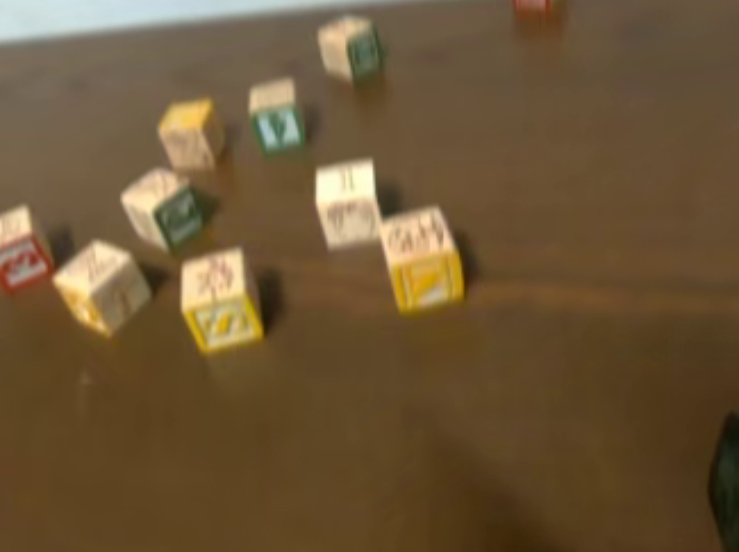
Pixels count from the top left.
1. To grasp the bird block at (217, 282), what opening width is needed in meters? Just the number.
0.033
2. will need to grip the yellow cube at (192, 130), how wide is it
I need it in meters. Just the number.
0.036
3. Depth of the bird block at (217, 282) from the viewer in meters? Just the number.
0.330
